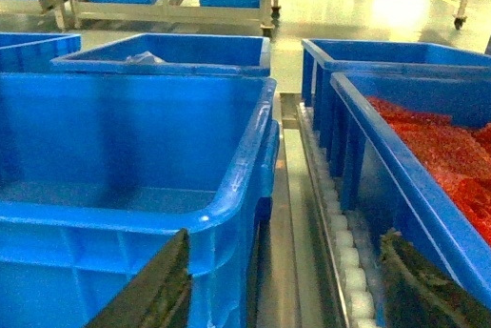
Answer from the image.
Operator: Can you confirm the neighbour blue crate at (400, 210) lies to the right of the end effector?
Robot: yes
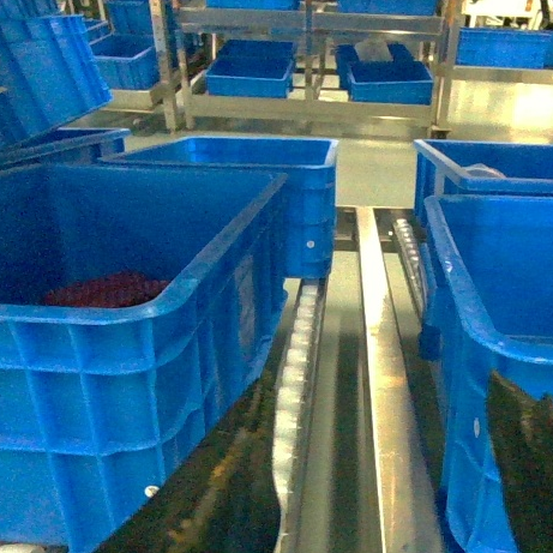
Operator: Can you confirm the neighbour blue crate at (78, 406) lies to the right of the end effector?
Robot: no
